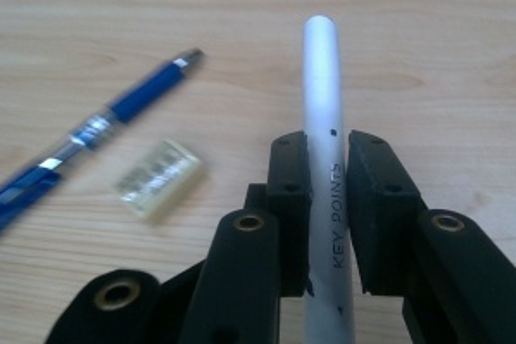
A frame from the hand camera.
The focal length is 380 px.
| grip width for the small pale eraser | 1.3 in. |
| sensor-to-slim white pencil distance | 3.3 in. |
| the small pale eraser depth | 5.9 in. |
